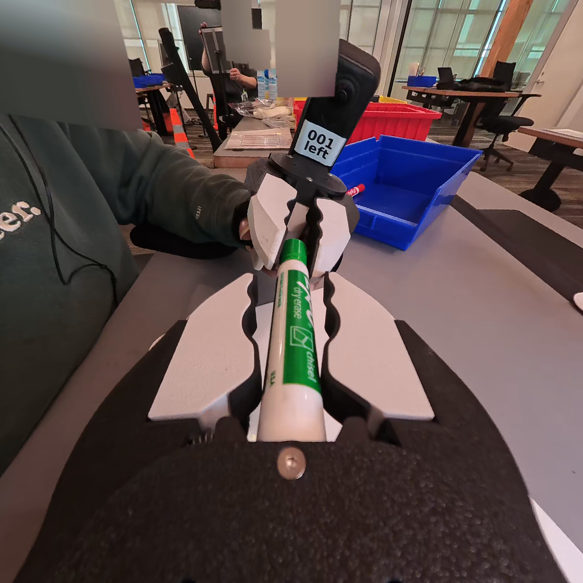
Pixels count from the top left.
What's the range from the camera to the spot at (30, 351)?
Answer: The spot at (30, 351) is at a depth of 18.5 centimeters.
Is the spot at (140, 393) nearer the camera than the spot at (241, 310), or is it the reverse?
Answer: Between the spot at (140, 393) and the spot at (241, 310), the lens is nearest to the spot at (140, 393).
The spot at (543, 1) — depth?
Answer: The spot at (543, 1) is at a depth of 369.2 centimeters.
Which is closer: the spot at (572, 457), the spot at (356, 577)?
Answer: Of the spot at (572, 457) and the spot at (356, 577), the shallower in depth is the spot at (356, 577).
How far is the spot at (1, 251) from me, looking through this camera?
Answer: The spot at (1, 251) is at a depth of 17.1 centimeters.
Between the spot at (140, 393) and the spot at (30, 351), what's the distance?
Answer: The estimated distance from the spot at (30, 351) to the spot at (140, 393) is 19.6 centimeters.
